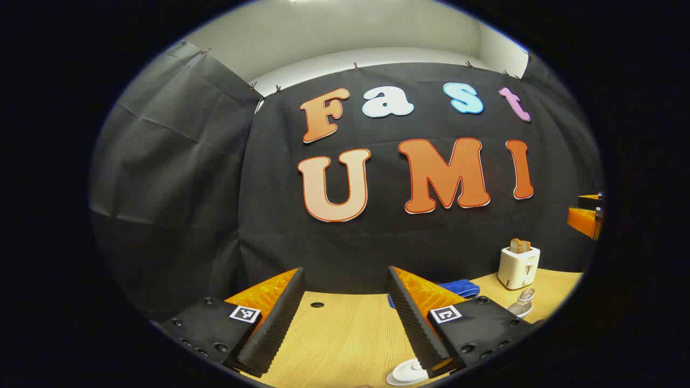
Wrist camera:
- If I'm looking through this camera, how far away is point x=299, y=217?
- 73.0 centimeters
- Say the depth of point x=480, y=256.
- 50.9 centimeters
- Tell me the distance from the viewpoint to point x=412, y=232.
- 62.0 centimeters
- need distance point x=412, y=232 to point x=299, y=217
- 47.5 centimeters
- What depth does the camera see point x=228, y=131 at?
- 66.9 centimeters
